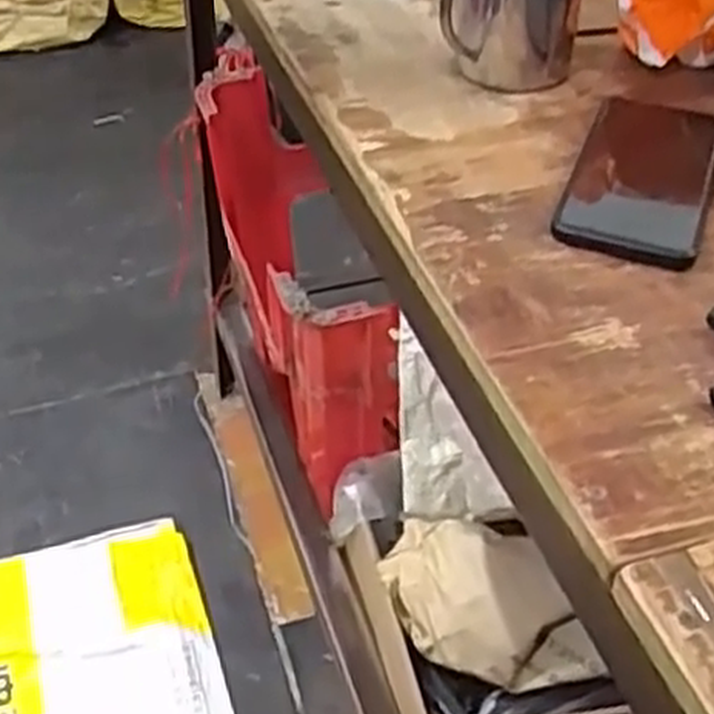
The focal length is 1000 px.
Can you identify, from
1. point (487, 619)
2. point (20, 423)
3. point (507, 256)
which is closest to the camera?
point (507, 256)

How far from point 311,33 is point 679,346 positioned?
380mm

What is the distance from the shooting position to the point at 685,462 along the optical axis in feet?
1.404

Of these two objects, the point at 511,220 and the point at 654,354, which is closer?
the point at 654,354

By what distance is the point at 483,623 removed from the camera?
0.908 meters

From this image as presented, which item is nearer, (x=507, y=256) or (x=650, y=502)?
(x=650, y=502)

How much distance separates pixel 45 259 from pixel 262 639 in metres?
0.792

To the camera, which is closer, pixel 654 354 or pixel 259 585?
pixel 654 354

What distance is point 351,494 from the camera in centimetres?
103.1

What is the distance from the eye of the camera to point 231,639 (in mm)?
1214

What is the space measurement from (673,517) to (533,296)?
0.135 metres

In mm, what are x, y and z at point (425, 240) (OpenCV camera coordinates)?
(37, -63, 535)

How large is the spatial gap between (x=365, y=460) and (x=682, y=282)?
58.3 cm

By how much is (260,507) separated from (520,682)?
1.523 feet

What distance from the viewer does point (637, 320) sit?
49.1 cm

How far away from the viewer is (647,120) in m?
0.675

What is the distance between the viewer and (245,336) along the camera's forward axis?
131.9 cm

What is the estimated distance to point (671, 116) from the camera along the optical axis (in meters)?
0.670

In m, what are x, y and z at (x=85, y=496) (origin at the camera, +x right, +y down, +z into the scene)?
(-0.346, 0.175, 1.296)

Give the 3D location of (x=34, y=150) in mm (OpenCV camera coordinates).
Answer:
(-637, -408, 1928)

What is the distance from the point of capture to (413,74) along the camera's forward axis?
671 mm

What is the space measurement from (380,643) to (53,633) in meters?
0.411

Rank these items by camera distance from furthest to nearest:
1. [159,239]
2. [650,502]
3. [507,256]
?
[159,239], [507,256], [650,502]
